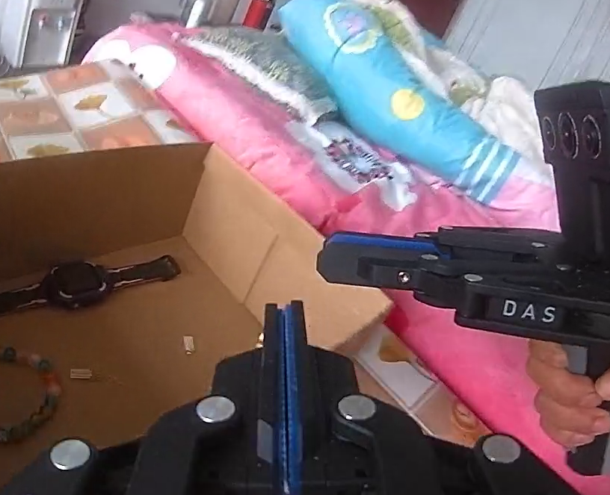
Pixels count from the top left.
The front-to-back separation from the spot at pixel <560, 172> back to the spot at pixel <416, 166> is 59 cm.
Checking the spot at pixel <281, 482> against the spot at pixel <446, 10>, the one with less depth is the spot at pixel <281, 482>.
Measured from the camera, the closer of the spot at pixel <552, 207> and the spot at pixel <543, 452> is the spot at pixel <543, 452>.
From where the picture was taken, the spot at pixel <114, 393> is about 30 cm away.
The distance of the spot at pixel <543, 452> from the spot at pixel <552, 207> is about 43 cm.
